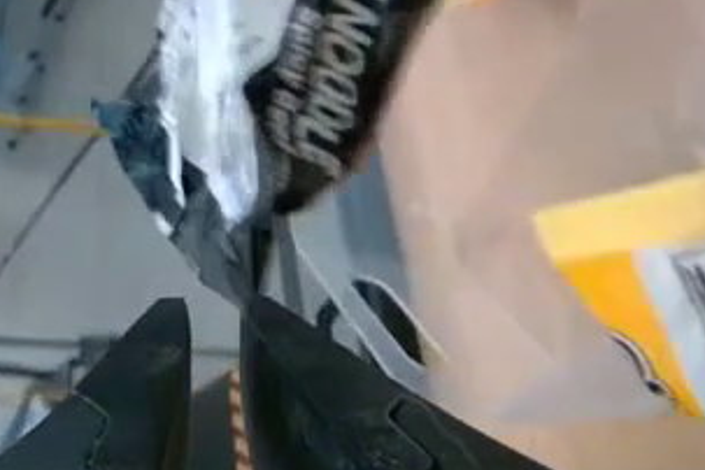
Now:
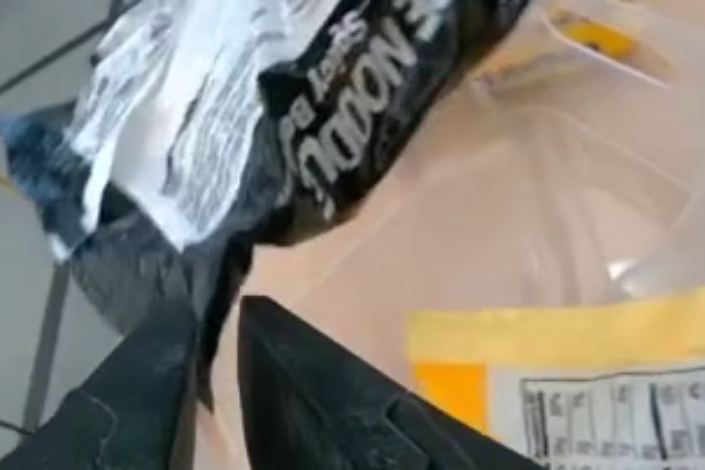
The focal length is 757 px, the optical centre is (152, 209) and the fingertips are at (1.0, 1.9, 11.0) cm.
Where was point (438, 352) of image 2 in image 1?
[578, 249]
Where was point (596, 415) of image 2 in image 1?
out of view
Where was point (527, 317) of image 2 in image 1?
[659, 193]
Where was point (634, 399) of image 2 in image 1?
out of view
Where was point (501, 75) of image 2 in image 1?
out of view
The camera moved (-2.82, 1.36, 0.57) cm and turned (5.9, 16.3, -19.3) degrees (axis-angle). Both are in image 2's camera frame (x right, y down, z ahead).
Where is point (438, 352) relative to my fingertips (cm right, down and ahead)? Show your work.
Match in image 1: (578, 249)
Lens distortion: small
Corrected for the turn = (578, 249) rotated by (-5.9, -16.3, 19.3) degrees = (291, 412)
Parallax in x = 291 − 438 = -147 px
Pixels from centre = 291 − 152 = 139 px
Depth = (focal length × move right − pixels from centre × move ahead) ÷ parallax = (757 × (-2.82) − 139 × 0.57) ÷ (-147) = (-2134.74 − 79.23) ÷ (-147) = -2213.97 ÷ (-147) = 15.1 cm
Right of the camera = (x − centre x) × depth ÷ focal length = (438 − 152) × 15.1 ÷ 757 = 5.7 cm
Down from the camera = (y − centre y) × depth ÷ focal length = (352 − 209) × 15.1 ÷ 757 = 2.9 cm
From the fingertips = (right, down, depth) − fingertips = (5.7, 2.9, 15.1) − (1.0, 1.9, 11.0) = (4.7, 1.0, 4.1) cm
Between the fingers? no
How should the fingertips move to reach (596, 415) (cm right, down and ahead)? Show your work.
Match in image 1: out of view, so can't triangulate
Estimated depth ≈ 13.5 cm
Right of the camera = (x − centre x) × depth ÷ focal length = (596 − 152) × 13.5 ÷ 757 = 7.9 cm
Down from the camera = (y − centre y) × depth ÷ focal length = (415 − 209) × 13.5 ÷ 757 = 3.7 cm
From the fingertips = (right, down, depth) − fingertips = (7.9, 3.7, 13.5) − (1.0, 1.9, 11.0) = (6.9, 1.8, 2.5) cm
Between the fingers? no
